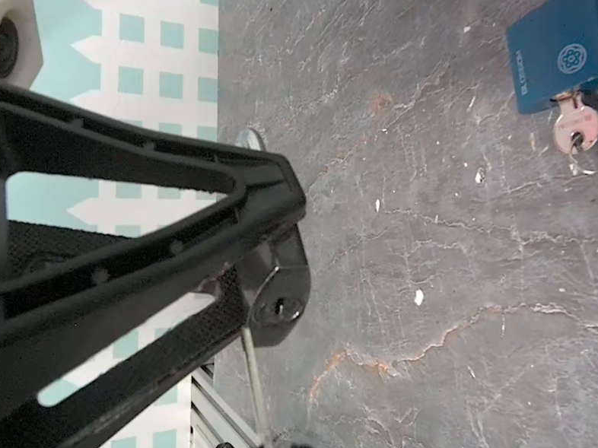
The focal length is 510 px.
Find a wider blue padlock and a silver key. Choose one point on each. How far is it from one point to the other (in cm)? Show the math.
Wider blue padlock: at (559, 39), depth ≈ 19.2 cm
Silver key: at (579, 122), depth ≈ 19.1 cm
Offset in the image plane ≈ 3.0 cm
Depth offset = 19.2 - 19.1 = 0.1 cm
Total distance = √(offset in the image plane² + depth offset²) = √(3.0² + 0.1²) = 3.0 cm
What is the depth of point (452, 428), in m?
0.256
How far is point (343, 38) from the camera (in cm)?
35.2
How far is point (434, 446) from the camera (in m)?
0.267
